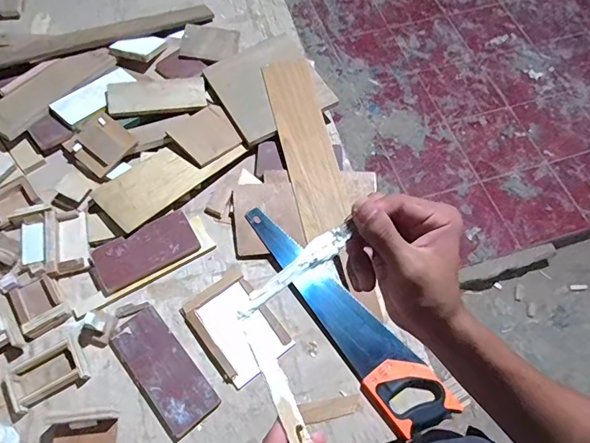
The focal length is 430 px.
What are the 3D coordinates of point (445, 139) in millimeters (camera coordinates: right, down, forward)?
(618, -339, 1766)

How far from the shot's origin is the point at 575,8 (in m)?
2.14

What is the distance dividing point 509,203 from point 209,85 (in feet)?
3.95

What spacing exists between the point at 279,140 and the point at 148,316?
461mm

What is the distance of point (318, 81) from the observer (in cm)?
101.3

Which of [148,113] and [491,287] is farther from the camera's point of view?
[491,287]

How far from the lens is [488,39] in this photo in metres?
2.04

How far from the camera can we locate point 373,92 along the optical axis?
6.212 feet

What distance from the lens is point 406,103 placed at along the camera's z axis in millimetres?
1870

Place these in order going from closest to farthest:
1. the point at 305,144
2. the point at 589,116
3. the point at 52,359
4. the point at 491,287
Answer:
1. the point at 52,359
2. the point at 305,144
3. the point at 491,287
4. the point at 589,116

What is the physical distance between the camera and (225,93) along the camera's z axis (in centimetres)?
100.3

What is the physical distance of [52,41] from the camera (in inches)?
43.33

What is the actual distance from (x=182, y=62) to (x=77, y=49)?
0.28 metres

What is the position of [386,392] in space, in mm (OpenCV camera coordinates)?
(162, 301, 756)

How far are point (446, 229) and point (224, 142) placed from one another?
0.72 metres

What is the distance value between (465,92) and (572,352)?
111.3 centimetres

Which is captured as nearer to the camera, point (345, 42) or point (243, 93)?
point (243, 93)

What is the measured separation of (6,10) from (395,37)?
1.56 metres

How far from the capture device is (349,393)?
2.525 ft

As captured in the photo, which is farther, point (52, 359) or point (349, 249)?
point (52, 359)

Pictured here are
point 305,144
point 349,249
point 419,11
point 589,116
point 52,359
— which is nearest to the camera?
point 349,249

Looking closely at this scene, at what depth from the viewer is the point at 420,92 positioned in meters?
1.89

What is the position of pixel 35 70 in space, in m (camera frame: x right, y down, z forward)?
(-0.619, -0.360, 1.023)
